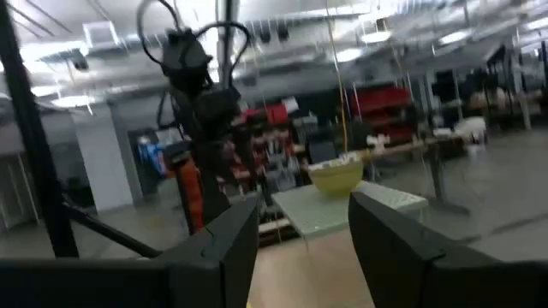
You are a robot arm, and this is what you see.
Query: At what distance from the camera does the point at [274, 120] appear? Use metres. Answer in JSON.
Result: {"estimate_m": 2.34}
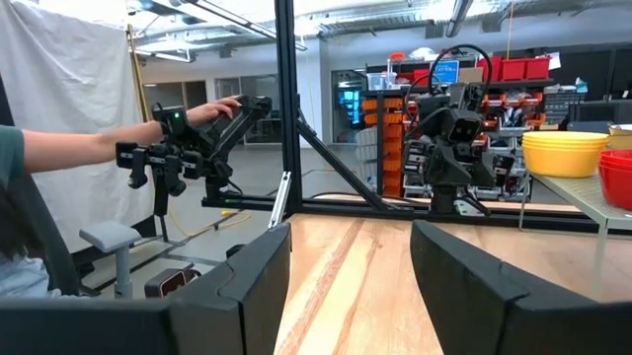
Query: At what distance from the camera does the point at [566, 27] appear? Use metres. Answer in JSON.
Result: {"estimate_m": 3.87}
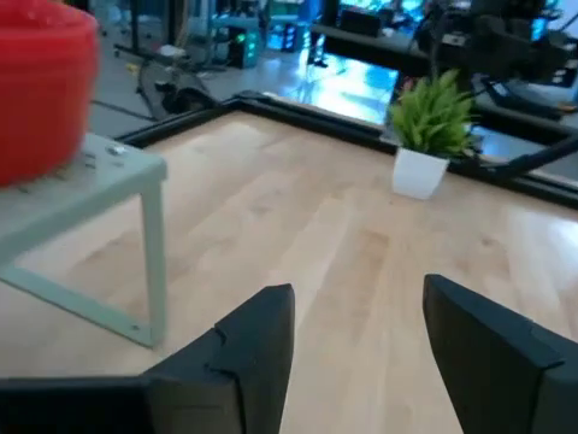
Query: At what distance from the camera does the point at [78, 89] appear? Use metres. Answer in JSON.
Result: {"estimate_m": 0.17}
